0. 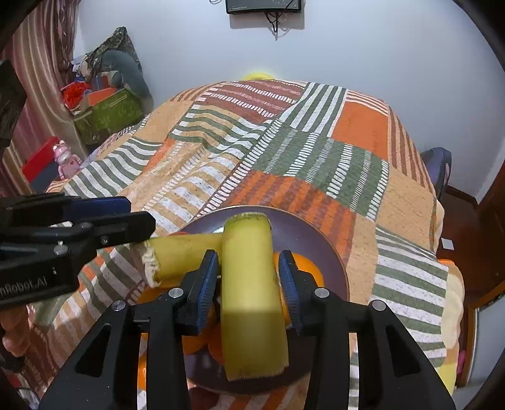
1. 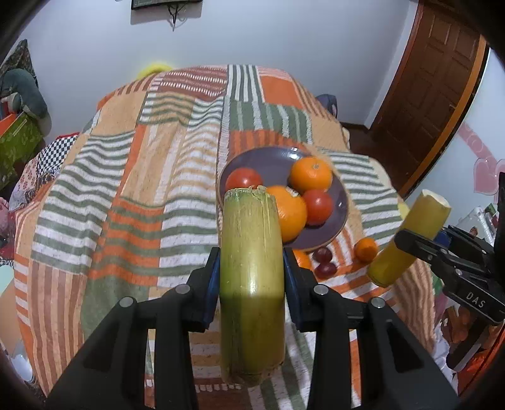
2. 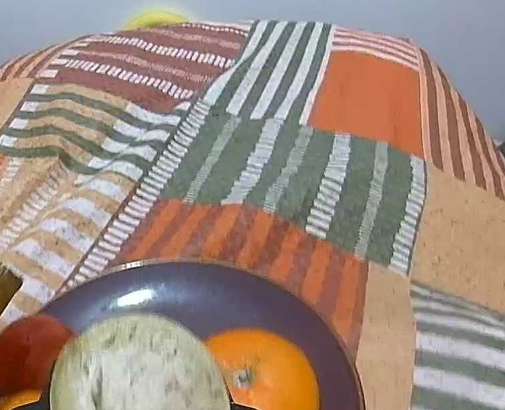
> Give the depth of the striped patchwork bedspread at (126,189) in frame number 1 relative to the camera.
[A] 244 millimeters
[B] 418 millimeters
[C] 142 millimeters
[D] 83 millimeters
[A]
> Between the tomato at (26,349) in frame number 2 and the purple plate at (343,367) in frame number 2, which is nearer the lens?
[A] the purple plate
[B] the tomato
[B]
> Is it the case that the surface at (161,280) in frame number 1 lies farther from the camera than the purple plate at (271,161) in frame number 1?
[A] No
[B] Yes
[A]
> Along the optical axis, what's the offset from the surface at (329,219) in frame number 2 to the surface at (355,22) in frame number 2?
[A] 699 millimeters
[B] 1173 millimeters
[A]
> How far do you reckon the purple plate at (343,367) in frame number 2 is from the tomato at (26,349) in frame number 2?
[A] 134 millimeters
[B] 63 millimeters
[A]
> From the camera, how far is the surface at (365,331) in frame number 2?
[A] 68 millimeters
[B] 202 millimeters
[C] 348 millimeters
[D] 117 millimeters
[B]
